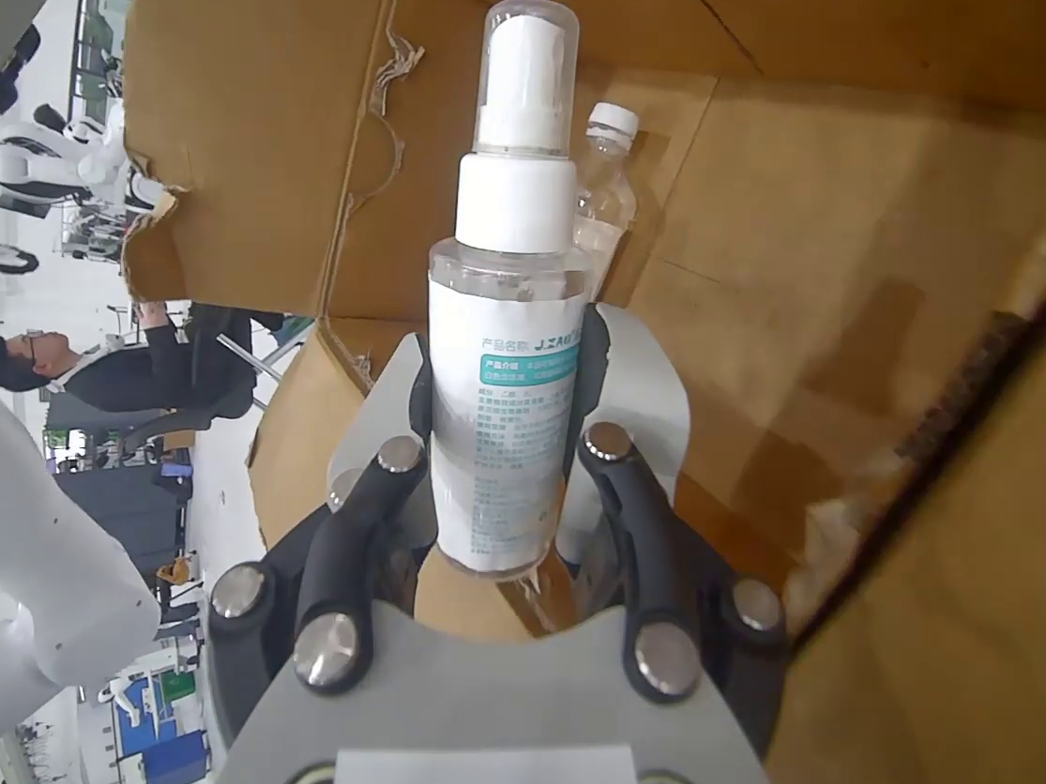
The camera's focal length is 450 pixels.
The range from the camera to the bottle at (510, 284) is 9.9 cm.
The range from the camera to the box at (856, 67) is 18.8 cm.
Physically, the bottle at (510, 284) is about 14.3 cm in length.
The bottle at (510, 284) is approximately 3.9 cm in width.
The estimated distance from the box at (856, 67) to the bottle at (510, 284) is 21.2 cm.
